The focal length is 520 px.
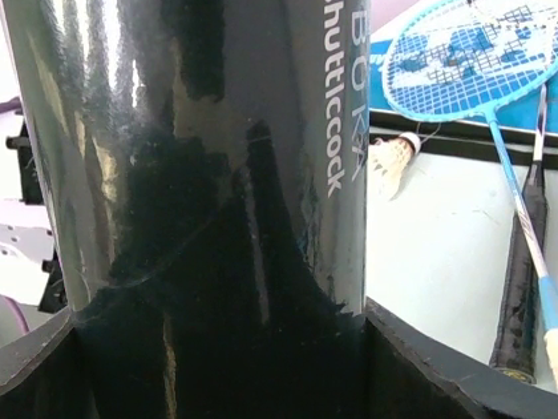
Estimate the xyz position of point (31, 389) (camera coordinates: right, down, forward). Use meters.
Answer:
(-0.038, 0.027, 0.075)

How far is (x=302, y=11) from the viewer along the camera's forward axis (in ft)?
0.276

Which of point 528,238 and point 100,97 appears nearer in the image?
point 100,97

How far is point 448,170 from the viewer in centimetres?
54.3

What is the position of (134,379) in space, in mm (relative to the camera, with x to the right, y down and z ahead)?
(-26, 31, 91)

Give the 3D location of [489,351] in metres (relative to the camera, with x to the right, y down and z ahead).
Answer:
(0.161, 0.109, 0.405)

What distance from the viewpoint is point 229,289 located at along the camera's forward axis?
3.52 inches

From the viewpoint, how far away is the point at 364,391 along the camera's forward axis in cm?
7.7

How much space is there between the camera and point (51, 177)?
9.1 cm

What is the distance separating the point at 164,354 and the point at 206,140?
39mm

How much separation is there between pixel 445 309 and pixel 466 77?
0.280 m

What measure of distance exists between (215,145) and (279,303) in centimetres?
3.0

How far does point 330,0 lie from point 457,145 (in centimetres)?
49.9

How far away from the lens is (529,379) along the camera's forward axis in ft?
1.216

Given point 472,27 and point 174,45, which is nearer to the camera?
point 174,45

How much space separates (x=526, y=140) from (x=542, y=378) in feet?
0.783

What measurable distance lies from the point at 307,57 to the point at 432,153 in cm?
50.8

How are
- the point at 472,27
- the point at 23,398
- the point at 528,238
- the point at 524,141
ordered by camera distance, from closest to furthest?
the point at 23,398 → the point at 528,238 → the point at 524,141 → the point at 472,27

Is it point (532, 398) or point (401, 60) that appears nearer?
point (532, 398)

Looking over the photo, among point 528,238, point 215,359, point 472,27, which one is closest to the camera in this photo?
point 215,359

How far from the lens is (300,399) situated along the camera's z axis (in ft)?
0.315

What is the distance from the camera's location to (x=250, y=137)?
8.4cm

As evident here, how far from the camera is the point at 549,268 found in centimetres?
43.1
